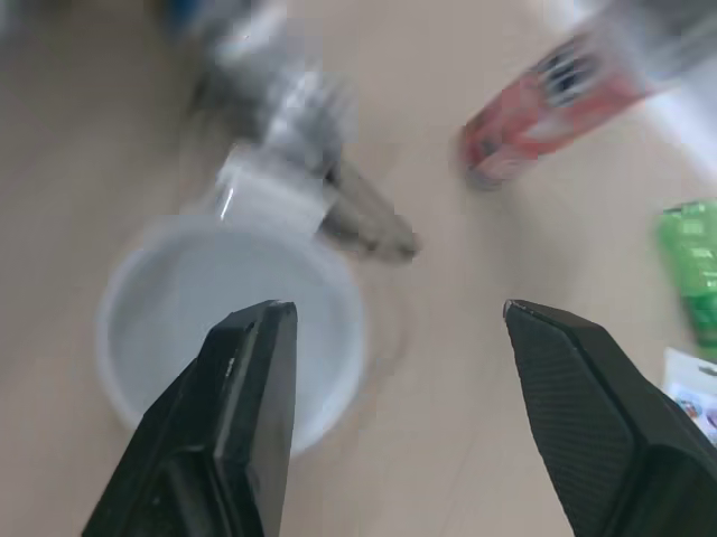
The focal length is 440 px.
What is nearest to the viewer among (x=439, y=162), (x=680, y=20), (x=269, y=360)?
(x=269, y=360)

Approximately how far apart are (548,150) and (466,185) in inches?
2.86

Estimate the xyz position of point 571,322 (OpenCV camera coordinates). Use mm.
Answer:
(38, 10, 80)

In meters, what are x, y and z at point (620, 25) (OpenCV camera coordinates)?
(0.151, -0.143, 0.254)

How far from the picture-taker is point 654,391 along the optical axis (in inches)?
2.56

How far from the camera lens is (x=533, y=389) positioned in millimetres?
89

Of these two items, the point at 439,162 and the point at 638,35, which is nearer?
the point at 638,35

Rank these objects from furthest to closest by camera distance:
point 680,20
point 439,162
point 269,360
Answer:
point 439,162
point 680,20
point 269,360

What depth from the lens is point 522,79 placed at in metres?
0.312

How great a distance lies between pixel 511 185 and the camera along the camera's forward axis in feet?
1.306

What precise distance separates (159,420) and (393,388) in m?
0.238

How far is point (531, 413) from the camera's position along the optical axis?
0.090m

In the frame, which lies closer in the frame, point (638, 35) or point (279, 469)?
point (279, 469)

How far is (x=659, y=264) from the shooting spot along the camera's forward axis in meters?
0.473

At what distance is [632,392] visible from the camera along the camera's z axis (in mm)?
64

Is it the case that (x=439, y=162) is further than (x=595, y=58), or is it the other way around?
(x=439, y=162)

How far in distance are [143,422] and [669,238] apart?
55.6 cm

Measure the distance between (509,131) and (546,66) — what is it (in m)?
0.048

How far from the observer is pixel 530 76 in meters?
0.305

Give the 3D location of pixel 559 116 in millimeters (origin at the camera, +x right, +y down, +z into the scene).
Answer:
(132, -102, 291)

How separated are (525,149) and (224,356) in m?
0.308

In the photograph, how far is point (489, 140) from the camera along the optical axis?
33.9cm

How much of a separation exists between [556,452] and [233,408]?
0.187 feet
